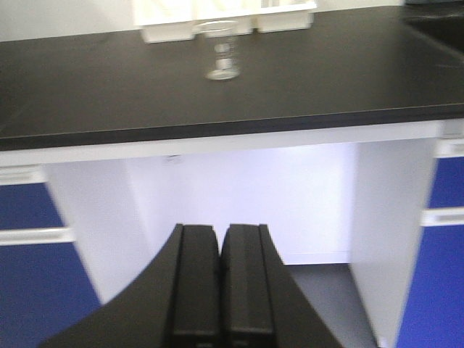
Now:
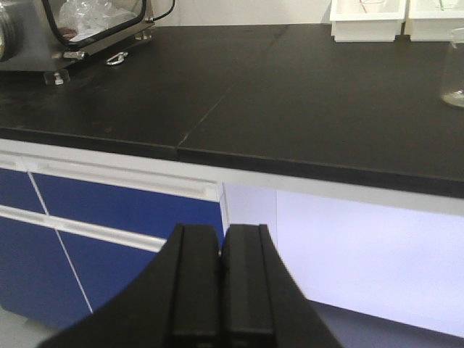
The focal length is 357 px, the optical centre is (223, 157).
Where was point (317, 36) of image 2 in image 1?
[134, 40]
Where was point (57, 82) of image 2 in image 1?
out of view
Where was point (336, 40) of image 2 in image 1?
[147, 41]
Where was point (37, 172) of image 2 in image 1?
out of view
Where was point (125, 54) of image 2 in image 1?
out of view
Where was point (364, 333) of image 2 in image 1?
hidden
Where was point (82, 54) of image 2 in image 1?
out of view
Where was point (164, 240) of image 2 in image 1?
out of view
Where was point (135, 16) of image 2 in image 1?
out of view
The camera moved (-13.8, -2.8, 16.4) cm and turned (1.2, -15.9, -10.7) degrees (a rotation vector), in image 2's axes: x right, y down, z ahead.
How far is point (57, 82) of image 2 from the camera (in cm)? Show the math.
Same point in image 1: out of view, so can't triangulate
Depth ~ 79.4 cm
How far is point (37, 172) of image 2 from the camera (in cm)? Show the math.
Same point in image 1: out of view, so can't triangulate
Depth ~ 69.9 cm
